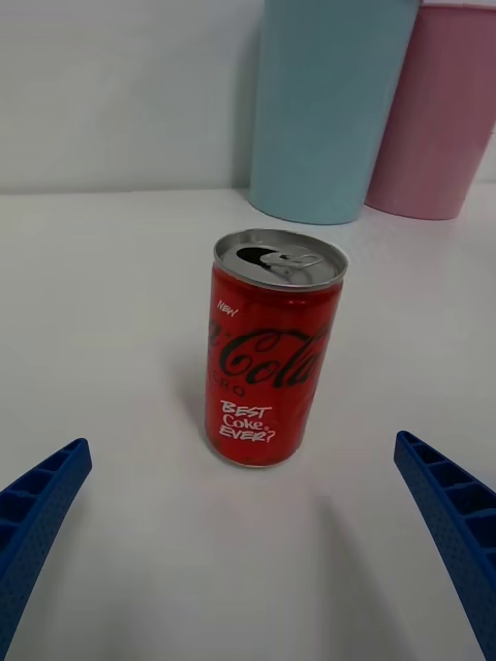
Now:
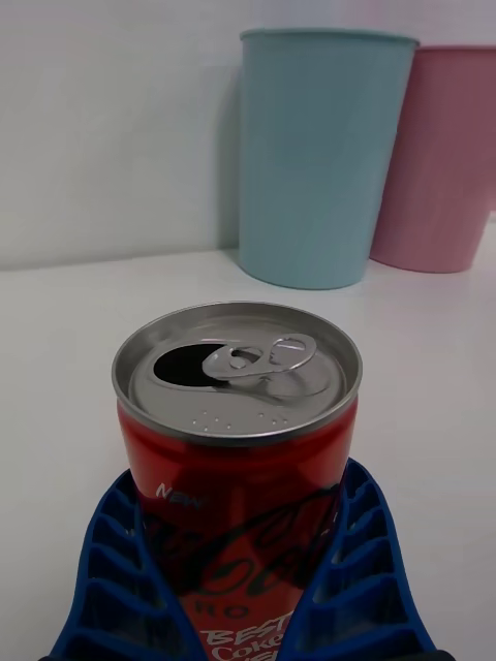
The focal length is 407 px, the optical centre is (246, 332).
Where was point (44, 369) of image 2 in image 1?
[90, 264]
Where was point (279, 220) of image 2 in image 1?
[288, 159]
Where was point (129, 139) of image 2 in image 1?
[157, 78]
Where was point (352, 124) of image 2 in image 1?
[358, 73]
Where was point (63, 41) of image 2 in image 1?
out of view
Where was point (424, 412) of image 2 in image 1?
[394, 310]
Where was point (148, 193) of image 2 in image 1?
[171, 130]
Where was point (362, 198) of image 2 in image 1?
[362, 143]
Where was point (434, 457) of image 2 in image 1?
[397, 335]
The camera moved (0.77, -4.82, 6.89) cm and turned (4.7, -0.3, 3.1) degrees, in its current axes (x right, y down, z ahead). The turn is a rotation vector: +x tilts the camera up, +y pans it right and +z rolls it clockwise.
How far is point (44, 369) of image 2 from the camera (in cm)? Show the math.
In image 1: (90, 264)
Lens distortion: small
Without the rotation = (90, 264) rotated by (-4.7, 0.3, -3.1) degrees = (91, 306)
Disparity in y = 306 - 369 = -63 px
Pixels from centre = 306 - 332 = -26 px
Depth = (focal length * move down - pixels from centre * move ahead) / disparity = (407 * (-4.82) - (-26) * 6.89) / (-63) = (-1961.74 - (-179.14)) / (-63) = -1782.6 / (-63) = 28.3 cm
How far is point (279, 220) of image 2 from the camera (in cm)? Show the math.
In image 1: (288, 159)
Lens distortion: small
Without the rotation = (288, 159) rotated by (-4.7, 0.3, -3.1) degrees = (281, 195)
Disparity in y = 195 - 220 = -25 px
Pixels from centre = 195 - 332 = -137 px
Depth = (focal length * move down - pixels from centre * move ahead) / disparity = (407 * (-4.82) - (-137) * 6.89) / (-25) = (-1961.74 - (-943.93)) / (-25) = -1017.81 / (-25) = 40.7 cm
